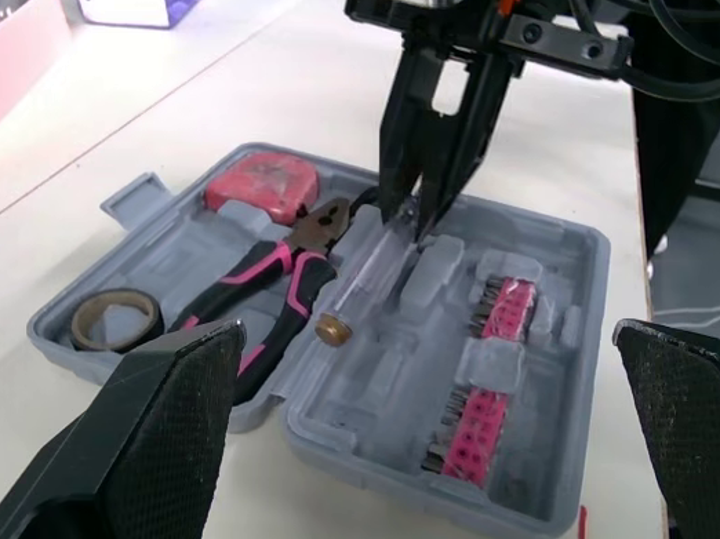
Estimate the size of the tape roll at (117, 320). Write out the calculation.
Physical size ≈ 4.1 cm
Edges: (72, 320), (163, 320)
Apparent size = 163 - 72 = 91 px
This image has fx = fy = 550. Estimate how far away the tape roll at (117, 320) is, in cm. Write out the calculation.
Distance = focal length · physical size / apparent size = 550 · 4.1 / 91 = 24.8 cm
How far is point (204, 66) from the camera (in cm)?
50.2
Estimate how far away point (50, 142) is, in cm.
39.4
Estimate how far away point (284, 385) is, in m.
0.231
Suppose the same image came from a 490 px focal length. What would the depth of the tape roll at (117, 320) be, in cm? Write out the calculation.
Distance = focal length · physical size / apparent size = 490 · 4.1 / 91 = 22.1 cm
